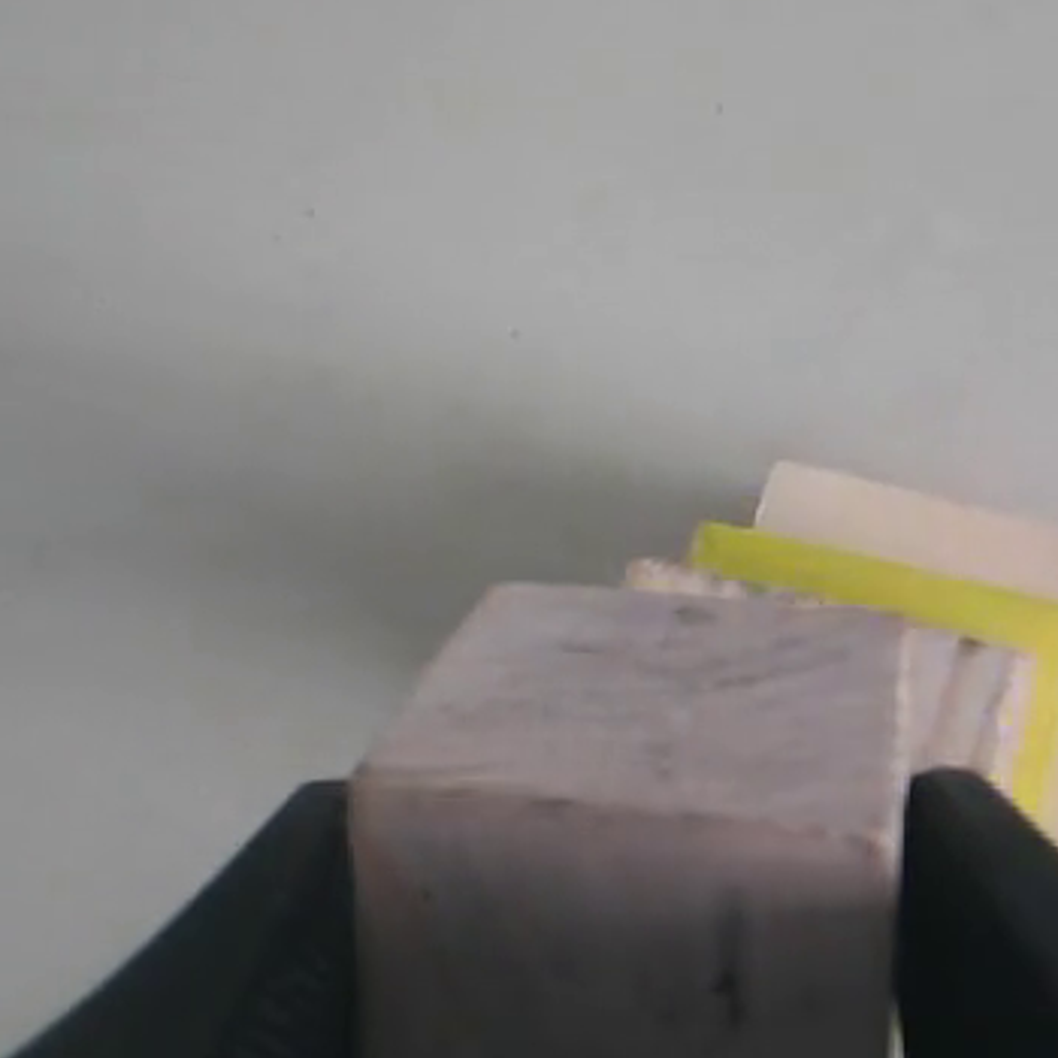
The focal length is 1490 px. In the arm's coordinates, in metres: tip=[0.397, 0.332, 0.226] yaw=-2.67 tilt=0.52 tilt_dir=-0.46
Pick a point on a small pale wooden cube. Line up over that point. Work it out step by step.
Small pale wooden cube: pixel (630, 802)
Spot straight below the gripper: (640, 893)
Gap right in the picture ≈ 0.005 m
Gap up in the picture ≈ 0.011 m
Picture right, in the arm's axes = (cos(yaw), sin(yaw)) = (cos(-2.67), sin(-2.67)) = (-0.891, -0.454)
Picture up, in the arm's axes = (-sin(yaw), cos(yaw)) = (0.454, -0.891)
Move = gap right × picture right + gap up × picture up = 0.005 × (-0.891, -0.454) + 0.011 × (0.454, -0.891) = (0.001, -0.012) m
New position = tip + move = (0.397, 0.332) + (0.001, -0.012) = (0.398, 0.320) m
Length of the move = √(0.001² + (-0.012)²) = 0.012 m
Lined up to begin with (within 0.02 m)? 0.012 < 0.02, so yes
